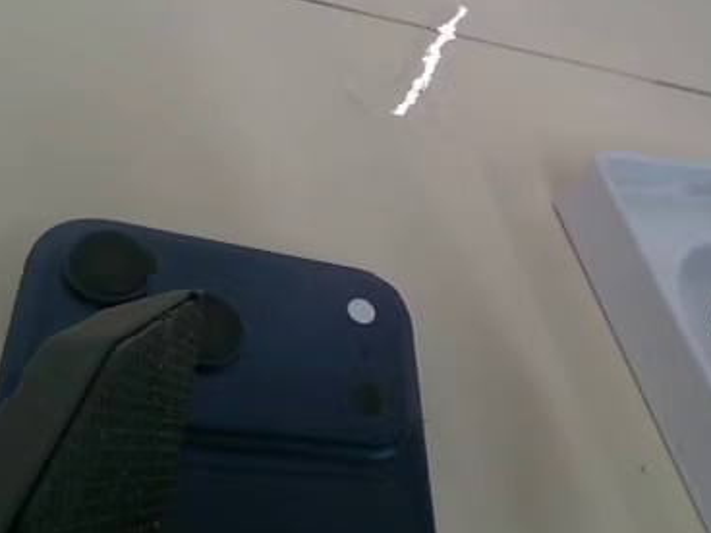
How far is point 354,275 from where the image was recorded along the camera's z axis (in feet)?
0.528

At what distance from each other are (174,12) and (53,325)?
0.362 ft

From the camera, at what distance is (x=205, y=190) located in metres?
0.177

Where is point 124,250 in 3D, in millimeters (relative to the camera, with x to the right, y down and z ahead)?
(-42, -3, 143)

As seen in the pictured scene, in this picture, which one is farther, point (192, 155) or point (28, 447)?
point (192, 155)

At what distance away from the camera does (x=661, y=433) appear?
0.190 m

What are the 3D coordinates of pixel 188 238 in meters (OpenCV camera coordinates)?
(-0.032, -0.006, 0.151)

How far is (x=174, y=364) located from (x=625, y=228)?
14.3 cm

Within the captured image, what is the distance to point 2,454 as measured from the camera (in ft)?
0.206

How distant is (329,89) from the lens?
214mm

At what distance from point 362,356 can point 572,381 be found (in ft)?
0.219

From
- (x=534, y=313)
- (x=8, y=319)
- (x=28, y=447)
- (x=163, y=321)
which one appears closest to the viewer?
(x=28, y=447)

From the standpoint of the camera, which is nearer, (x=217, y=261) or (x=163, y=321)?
(x=163, y=321)

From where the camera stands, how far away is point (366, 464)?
139mm

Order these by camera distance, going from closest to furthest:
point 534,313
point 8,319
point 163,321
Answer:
point 163,321 → point 8,319 → point 534,313

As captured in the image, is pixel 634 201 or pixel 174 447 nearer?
pixel 174 447

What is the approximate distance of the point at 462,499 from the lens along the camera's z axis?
0.158 meters

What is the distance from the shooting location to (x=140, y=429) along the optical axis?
8.0cm

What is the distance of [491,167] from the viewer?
224 millimetres

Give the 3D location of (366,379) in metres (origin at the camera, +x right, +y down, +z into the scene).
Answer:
(0.002, 0.022, 0.148)

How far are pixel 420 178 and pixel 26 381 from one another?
149 mm

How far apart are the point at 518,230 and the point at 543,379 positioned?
1.81 inches

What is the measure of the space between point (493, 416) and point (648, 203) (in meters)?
0.096
